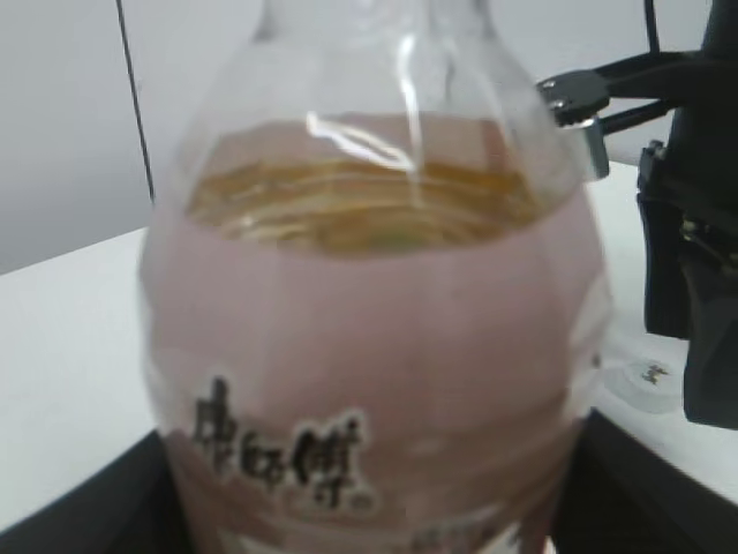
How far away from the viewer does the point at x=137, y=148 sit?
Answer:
Maybe 49.5 centimetres.
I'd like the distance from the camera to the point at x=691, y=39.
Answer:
Somewhere near 54.3 centimetres.
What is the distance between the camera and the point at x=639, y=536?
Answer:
About 7.6 centimetres.
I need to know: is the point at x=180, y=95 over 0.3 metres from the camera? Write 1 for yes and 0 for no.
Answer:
1
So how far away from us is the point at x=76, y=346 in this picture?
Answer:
Its depth is about 31.0 centimetres.
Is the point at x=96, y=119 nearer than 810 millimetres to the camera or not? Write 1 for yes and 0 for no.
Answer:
1
